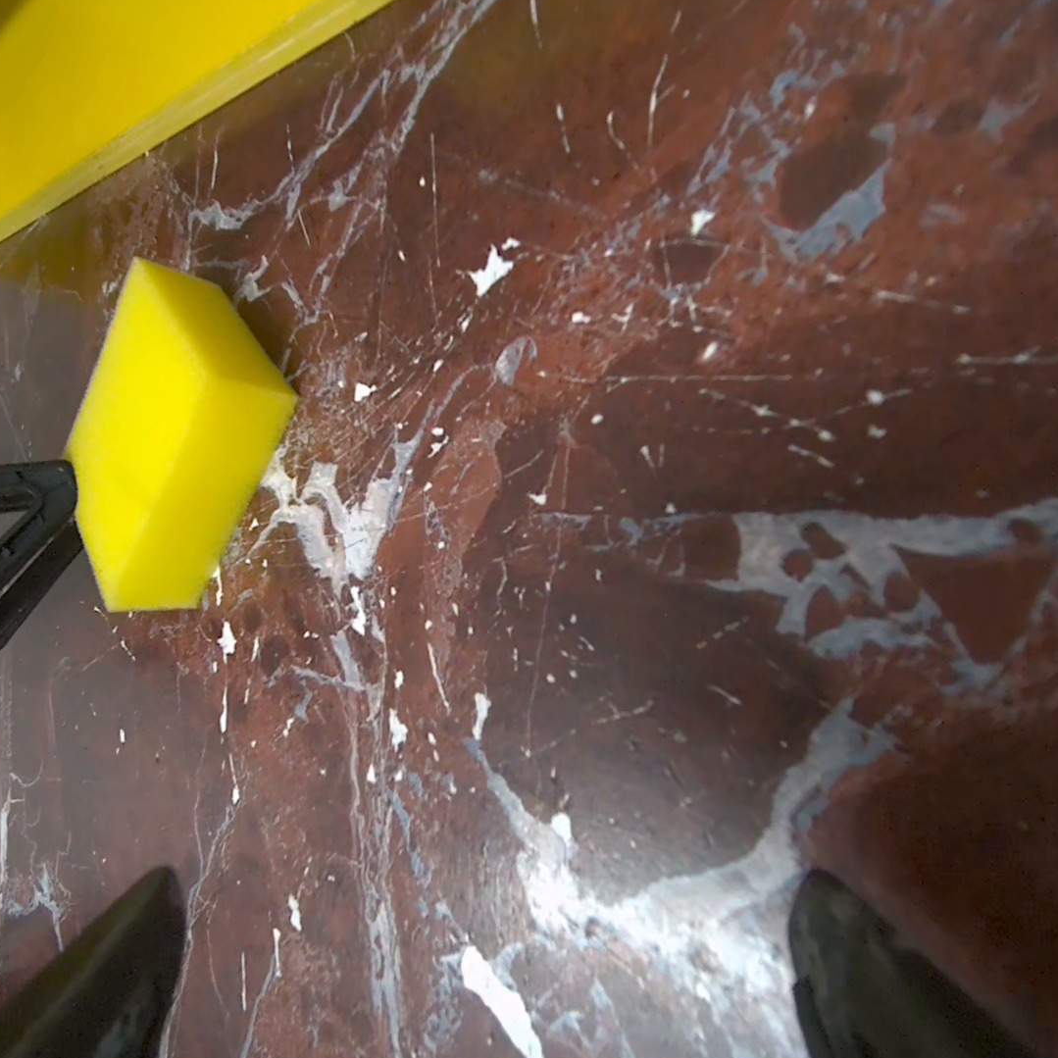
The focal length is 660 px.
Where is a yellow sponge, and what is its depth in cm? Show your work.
Pixel: (185, 407)
Edge pixels: (114, 610), (226, 298)
Span in the image = √((226 - 114)² + (610 - 298)²) = 331 px
True span ≈ 10.3 cm
Depth = focal length × true span / span in the image = 660 × 10.3 / 331 = 20.5 cm
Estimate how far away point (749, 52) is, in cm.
12.6
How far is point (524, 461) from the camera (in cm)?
15.3
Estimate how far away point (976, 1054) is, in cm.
6.2
